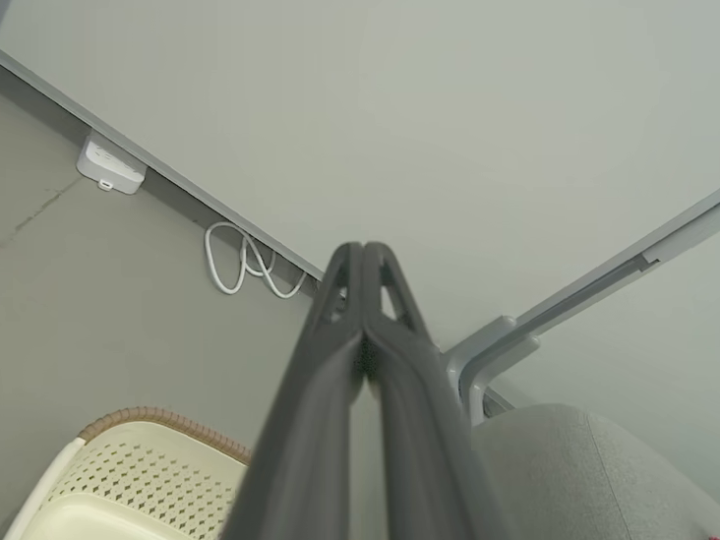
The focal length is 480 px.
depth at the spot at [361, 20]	23.4 inches.
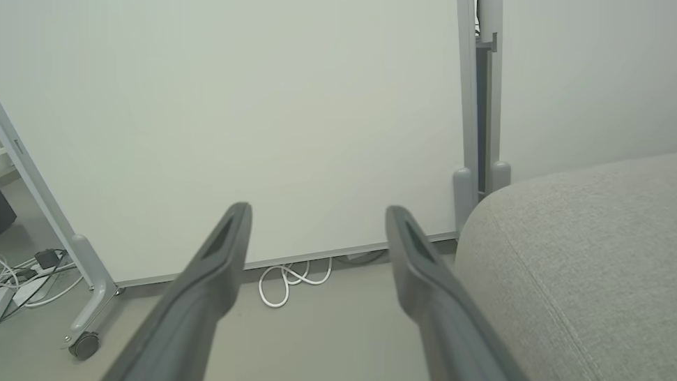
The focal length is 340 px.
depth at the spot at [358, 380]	24.2 inches.
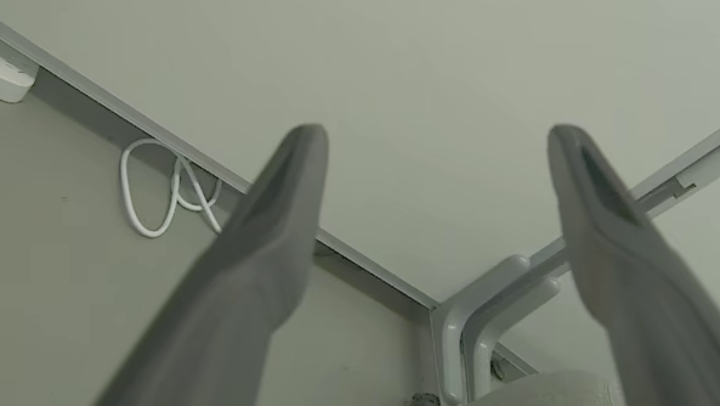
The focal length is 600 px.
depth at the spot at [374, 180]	32.3 inches.
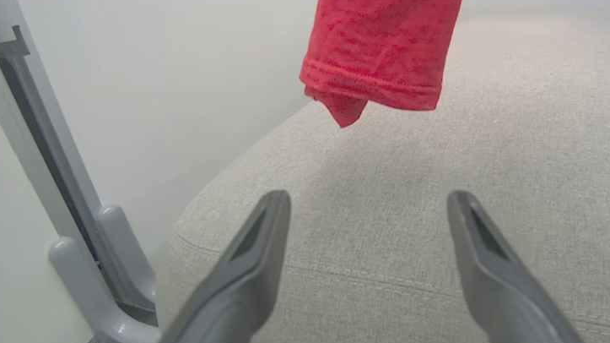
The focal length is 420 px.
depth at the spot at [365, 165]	14.8 inches.
